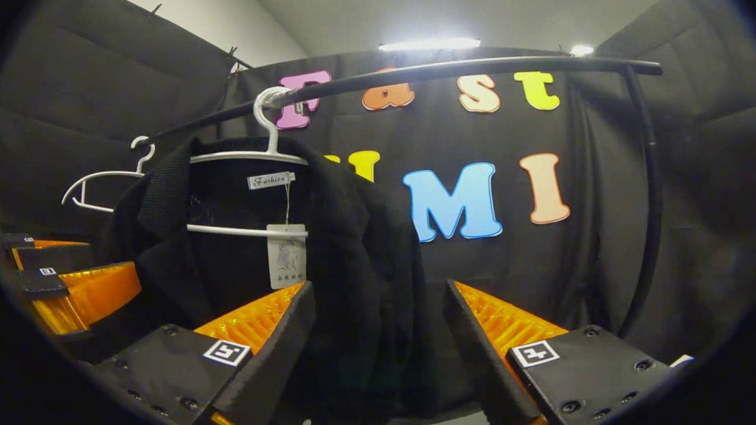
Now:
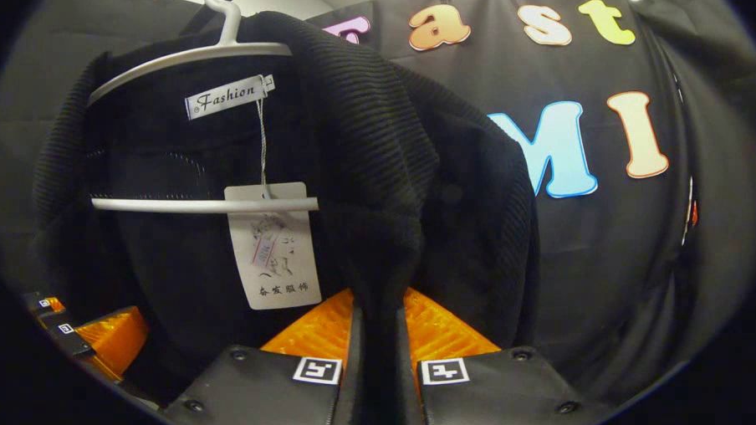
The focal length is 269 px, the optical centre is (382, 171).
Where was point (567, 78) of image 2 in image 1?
[489, 140]
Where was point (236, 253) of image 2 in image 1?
[269, 256]
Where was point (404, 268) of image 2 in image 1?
[348, 261]
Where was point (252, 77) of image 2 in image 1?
[283, 172]
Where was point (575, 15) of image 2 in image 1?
[509, 82]
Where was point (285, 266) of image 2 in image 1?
[292, 264]
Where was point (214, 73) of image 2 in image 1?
[263, 166]
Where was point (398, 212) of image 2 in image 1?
[347, 238]
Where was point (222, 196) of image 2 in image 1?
[264, 228]
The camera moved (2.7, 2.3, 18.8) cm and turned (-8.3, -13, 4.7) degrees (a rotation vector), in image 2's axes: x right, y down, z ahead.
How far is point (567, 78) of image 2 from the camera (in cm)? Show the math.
Same point in image 1: (489, 140)
Lens distortion: too large to triangulate
Depth ≈ 62.6 cm
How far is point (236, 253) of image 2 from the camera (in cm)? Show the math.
Same point in image 1: (269, 256)
Lens distortion: too large to triangulate
Depth ≈ 13.0 cm
